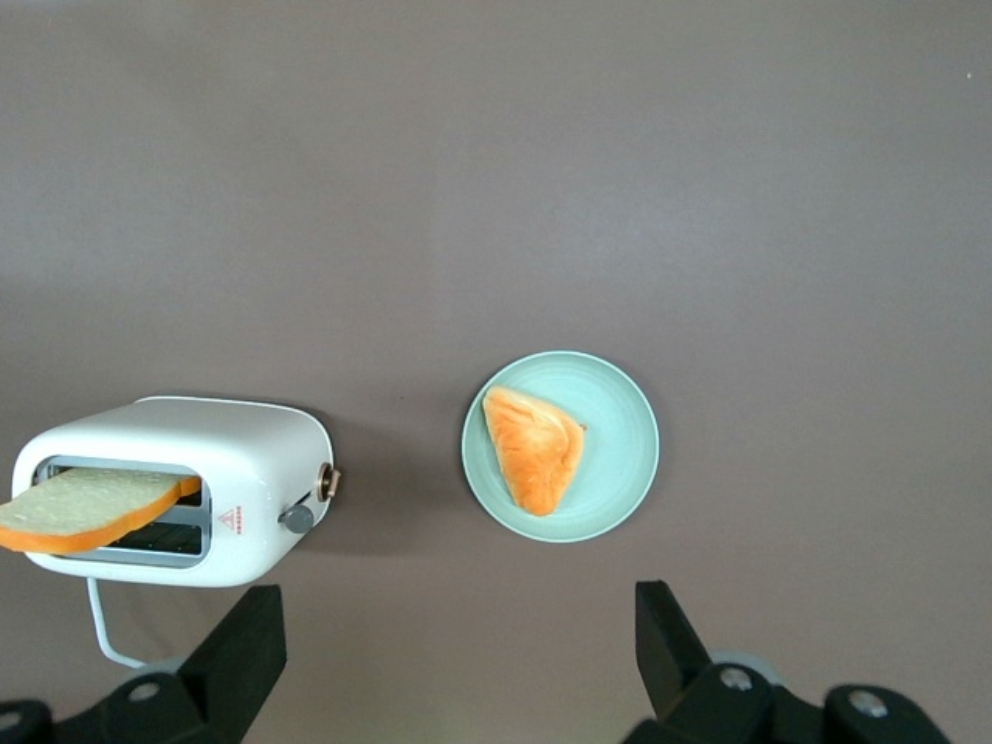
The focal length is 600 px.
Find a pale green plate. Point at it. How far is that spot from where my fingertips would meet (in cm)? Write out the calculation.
Where the fingertips would meet: pixel (465, 578), depth ≈ 15.5 cm
Pale green plate: pixel (630, 451), depth ≈ 61.9 cm
Ahead = object depth - fingertip depth = 61.9 - 15.5 = 46.4 cm
Right of the fingertips ≈ 14.2 cm
Down from the fingertips ≈ 2.8 cm
Total distance = √(ahead² + right² + down²) = √(46.4² + 14.2² + 2.8²) = 48.6 cm
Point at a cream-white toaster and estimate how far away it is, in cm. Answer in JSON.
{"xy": [256, 450], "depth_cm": 50.0}
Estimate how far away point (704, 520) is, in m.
0.634
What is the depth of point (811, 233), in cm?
59.5
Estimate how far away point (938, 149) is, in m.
0.581
